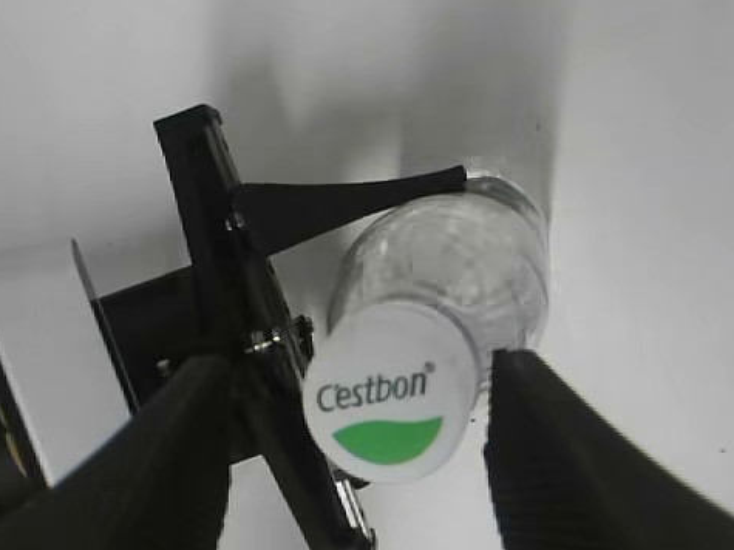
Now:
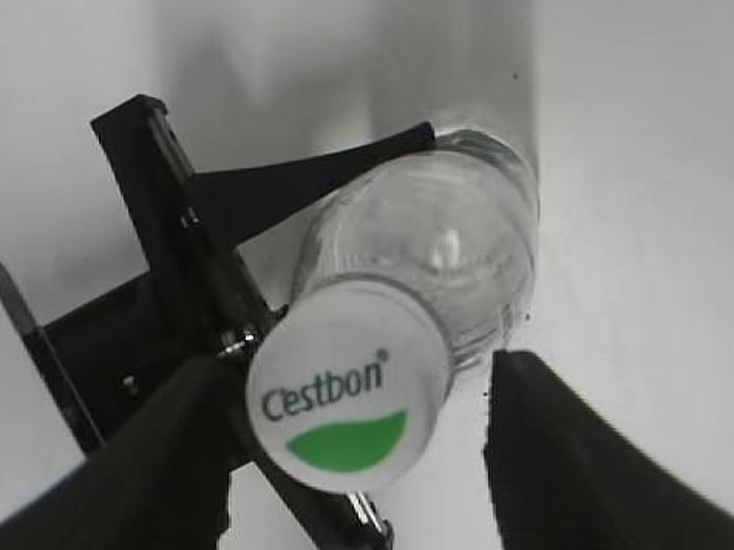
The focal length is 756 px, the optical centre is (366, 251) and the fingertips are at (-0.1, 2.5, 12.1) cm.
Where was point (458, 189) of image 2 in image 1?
[487, 230]
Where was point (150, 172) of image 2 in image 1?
[201, 176]
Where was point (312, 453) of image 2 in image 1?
[355, 444]
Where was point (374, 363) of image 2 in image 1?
[421, 373]
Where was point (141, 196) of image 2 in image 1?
[191, 197]
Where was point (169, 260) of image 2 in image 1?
[209, 258]
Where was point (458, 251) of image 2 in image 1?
[486, 284]
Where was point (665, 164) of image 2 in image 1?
[666, 227]
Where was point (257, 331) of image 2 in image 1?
[283, 334]
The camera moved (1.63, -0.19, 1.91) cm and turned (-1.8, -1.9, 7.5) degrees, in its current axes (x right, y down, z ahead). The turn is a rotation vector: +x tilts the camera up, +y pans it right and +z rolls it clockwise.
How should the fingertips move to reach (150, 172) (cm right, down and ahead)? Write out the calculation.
Same point in image 1: (201, 176)
Lens distortion: small
Without the rotation = (201, 176) rotated by (1.8, 1.9, -7.5) degrees = (217, 173)
Parallax in x = 217 - 150 = 67 px
Pixels from centre = 217 - 366 = -149 px
Depth = (focal length * move right - pixels from centre * move ahead) / parallax = (756 * 1.63 - (-149) * 1.91) / 67 = (1232.28 - (-284.59)) / 67 = 1516.87 / 67 = 22.6 cm
Right of the camera = (x - centre x) * depth / focal length = (150 - 366) * 22.6 / 756 = -6.5 cm
Down from the camera = (y - centre y) * depth / focal length = (172 - 251) * 22.6 / 756 = -2.4 cm
Offset = (right, down, depth) - fingertips = (-6.5, -2.4, 22.6) - (-0.1, 2.5, 12.1) = (-6.4, -4.9, 10.5) cm
If I closed now, would that point be between the fingertips? no
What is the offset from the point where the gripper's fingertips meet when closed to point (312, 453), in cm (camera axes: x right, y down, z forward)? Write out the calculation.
Same point in image 1: (355, 444)
Lens distortion: small
Without the rotation = (355, 444) rotated by (1.8, 1.9, -7.5) degrees = (404, 417)
Parallax in x = 404 - 312 = 92 px
Pixels from centre = 404 - 366 = 38 px
Depth = (focal length * move right - pixels from centre * move ahead) / parallax = (756 * 1.63 - 38 * 1.91) / 92 = (1232.28 - 72.58) / 92 = 1159.7 / 92 = 12.6 cm
Right of the camera = (x - centre x) * depth / focal length = (312 - 366) * 12.6 / 756 = -0.9 cm
Down from the camera = (y - centre y) * depth / focal length = (453 - 251) * 12.6 / 756 = 3.4 cm
Offset = (right, down, depth) - fingertips = (-0.9, 3.4, 12.6) - (-0.1, 2.5, 12.1) = (-0.8, 0.9, 0.5) cm
If I closed now, would that point be between the fingertips? yes
